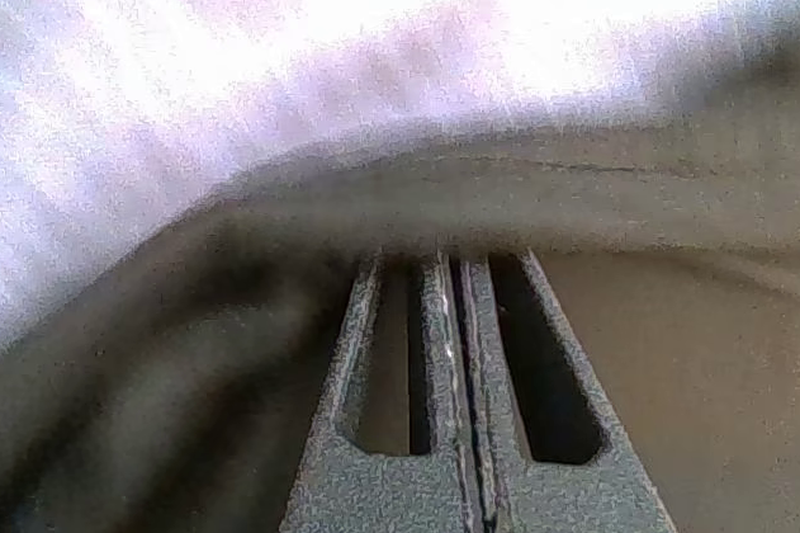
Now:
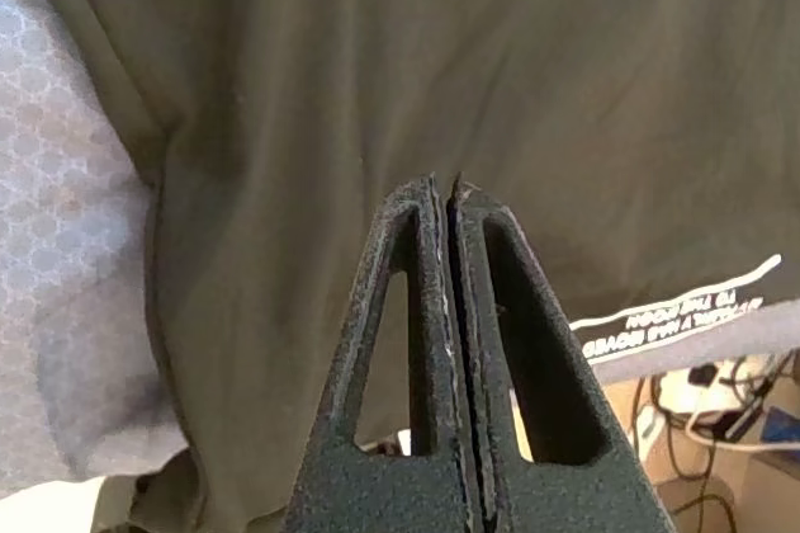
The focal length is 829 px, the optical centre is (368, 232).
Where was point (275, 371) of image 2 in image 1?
out of view
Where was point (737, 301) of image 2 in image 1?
out of view
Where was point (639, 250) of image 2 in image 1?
out of view
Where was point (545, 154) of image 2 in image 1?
out of view
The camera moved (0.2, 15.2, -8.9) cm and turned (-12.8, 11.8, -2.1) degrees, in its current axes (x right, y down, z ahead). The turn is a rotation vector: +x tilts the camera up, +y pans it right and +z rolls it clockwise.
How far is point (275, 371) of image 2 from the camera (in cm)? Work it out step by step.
In image 1: out of view, so can't triangulate
Depth by eye: about 23.9 cm
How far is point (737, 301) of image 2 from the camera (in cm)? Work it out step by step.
In image 1: out of view, so can't triangulate
Depth by eye: about 38.6 cm
